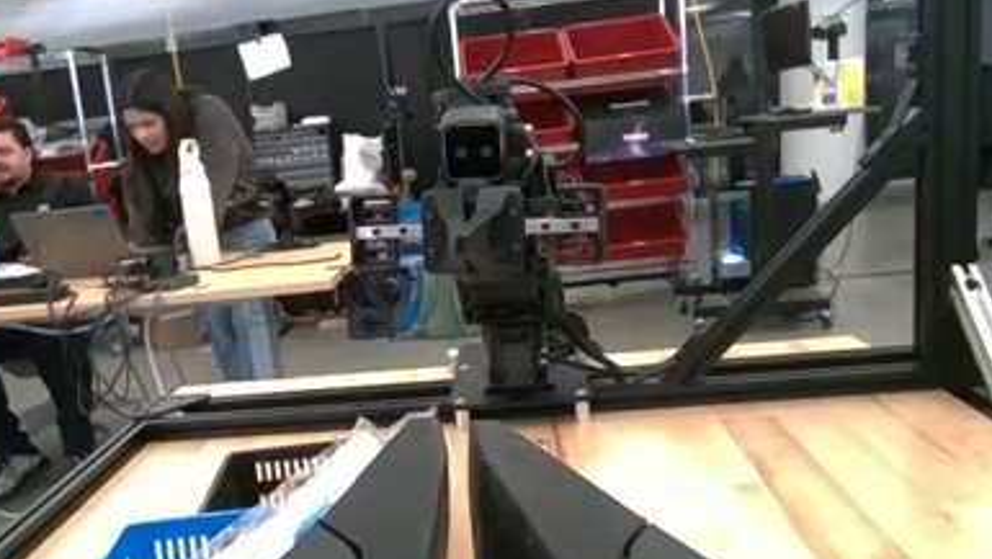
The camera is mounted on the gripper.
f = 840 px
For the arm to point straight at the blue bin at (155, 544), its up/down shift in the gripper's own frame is 23.8cm down.
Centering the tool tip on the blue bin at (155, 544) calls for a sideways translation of 14.6cm to the left.
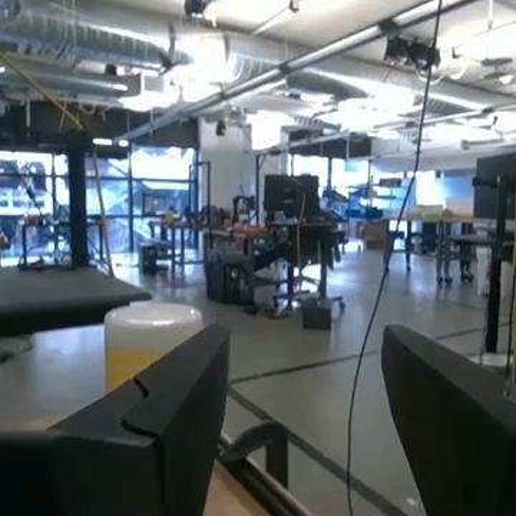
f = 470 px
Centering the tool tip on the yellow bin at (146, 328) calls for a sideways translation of 14.0cm to the left.
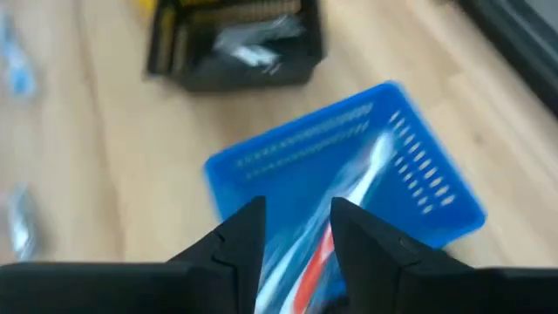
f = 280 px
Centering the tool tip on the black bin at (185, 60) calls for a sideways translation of 10.6cm to the left.
